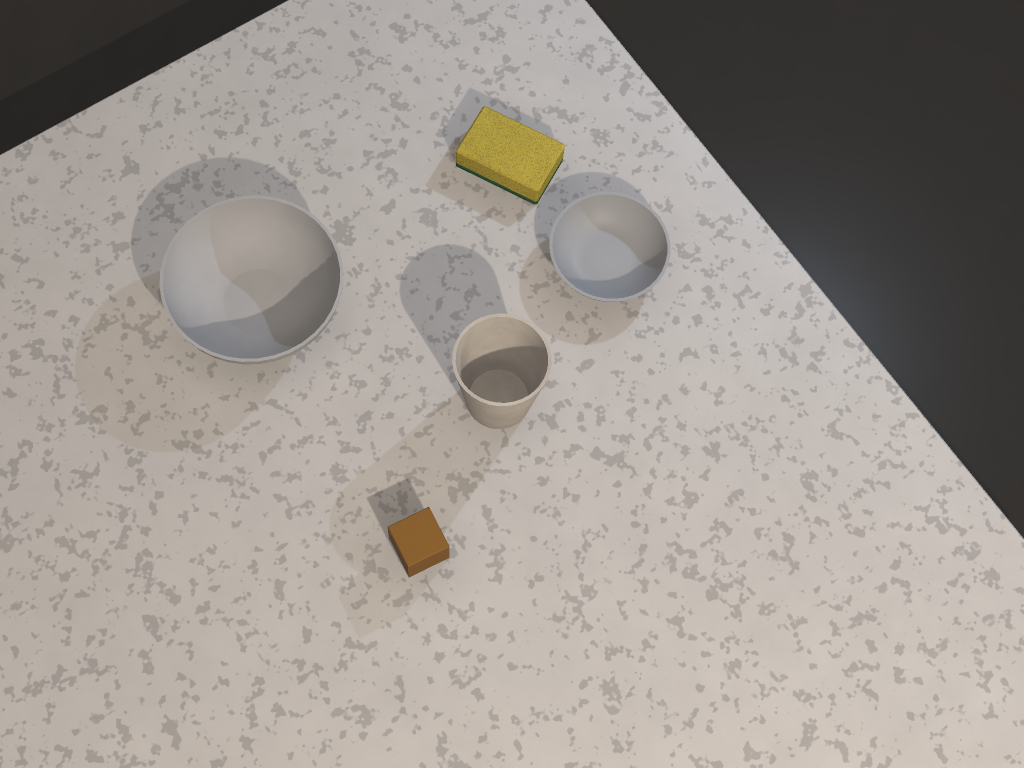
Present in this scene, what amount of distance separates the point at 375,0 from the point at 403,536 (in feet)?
1.885

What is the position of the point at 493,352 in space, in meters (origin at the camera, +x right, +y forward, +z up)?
(-0.017, 1.390, 0.029)

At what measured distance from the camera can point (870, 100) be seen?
7.409 ft

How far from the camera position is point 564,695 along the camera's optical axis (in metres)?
1.319

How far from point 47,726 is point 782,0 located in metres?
1.560

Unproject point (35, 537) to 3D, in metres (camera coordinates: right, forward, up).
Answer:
(-0.419, 1.350, -0.135)

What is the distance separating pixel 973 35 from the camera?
7.564 feet

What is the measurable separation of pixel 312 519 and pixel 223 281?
0.809 ft

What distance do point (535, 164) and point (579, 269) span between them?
0.359 ft

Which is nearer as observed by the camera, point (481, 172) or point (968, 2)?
point (481, 172)

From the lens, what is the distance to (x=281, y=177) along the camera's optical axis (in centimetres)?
148.5

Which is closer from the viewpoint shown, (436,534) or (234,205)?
(436,534)

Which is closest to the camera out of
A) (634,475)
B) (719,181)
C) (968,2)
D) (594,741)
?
(594,741)

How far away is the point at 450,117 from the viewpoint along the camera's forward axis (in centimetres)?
151.6

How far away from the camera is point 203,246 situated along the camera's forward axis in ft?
4.678

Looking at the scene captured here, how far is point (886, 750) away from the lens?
131.4cm

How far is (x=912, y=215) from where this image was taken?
2.194 metres
